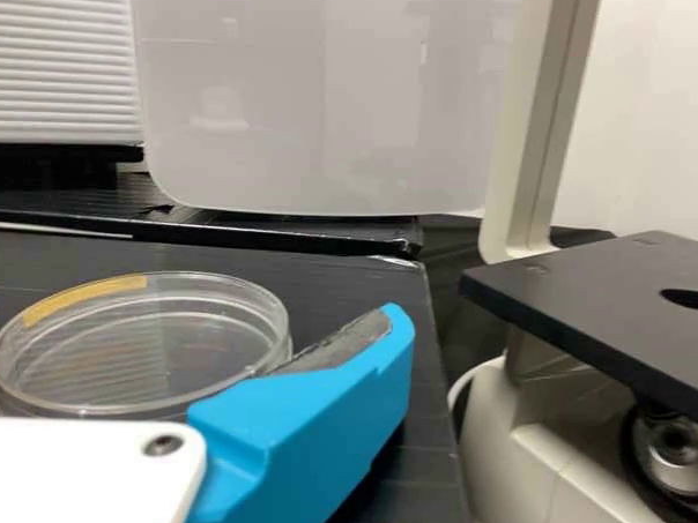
farther from lens, the spot at (592, 334) or the spot at (409, 279)	The spot at (409, 279)
the spot at (235, 121) to the spot at (49, 9) dist	198 millimeters
sensor-to-spot at (65, 87) distance	432 millimeters
point-to-point distance the spot at (536, 427)–the spot at (65, 87)	433 millimeters
measured depth of the spot at (84, 12)	425 millimeters
